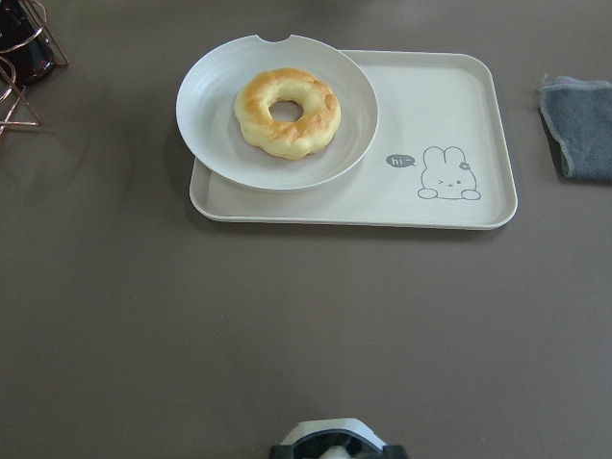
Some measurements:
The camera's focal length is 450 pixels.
How far back from the spot at [555, 361] is the spot at [29, 181] along the optical axis? No need to be exact.
About 82 millimeters.
How much distance separates the camera from the spot at [255, 400]? No need to be exact.
About 347 millimeters.
Could you work out the distance between the spot at [459, 57] and the spot at [255, 400]? No need to be exact.
About 424 millimeters.
is the spot at [555, 267] more distant from the lens than the spot at [459, 57]
Return a boolean.
False
Check if the spot at [268, 81] is closer to camera than the spot at [366, 38]. Return a boolean.
True
